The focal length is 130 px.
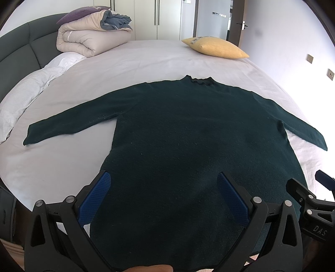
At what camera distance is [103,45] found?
86.9 cm

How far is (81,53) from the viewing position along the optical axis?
89.5 centimetres

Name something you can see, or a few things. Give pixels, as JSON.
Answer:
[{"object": "white bed sheet", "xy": [125, 62]}, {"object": "dark green long-sleeved sweater", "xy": [188, 134]}, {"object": "dark headboard", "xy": [16, 58]}, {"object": "yellow cushion", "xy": [215, 48]}]

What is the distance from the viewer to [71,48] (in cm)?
87.8
